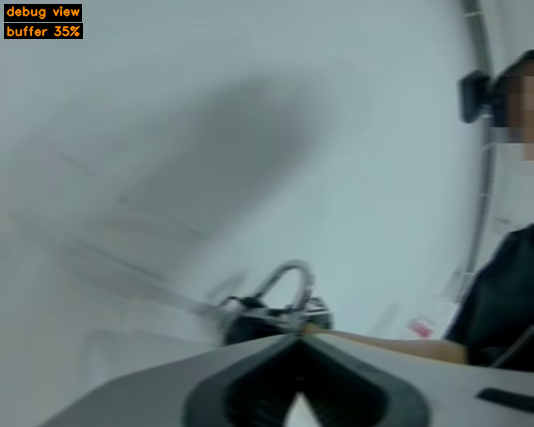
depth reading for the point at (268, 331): 14.7 inches
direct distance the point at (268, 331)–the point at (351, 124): 21.9 inches
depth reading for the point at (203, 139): 14.7 inches
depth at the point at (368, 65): 18.7 inches
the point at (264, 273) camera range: 20.5 inches
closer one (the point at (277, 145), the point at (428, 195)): the point at (277, 145)
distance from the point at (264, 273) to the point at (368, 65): 25.9 inches
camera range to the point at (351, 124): 20.0 inches
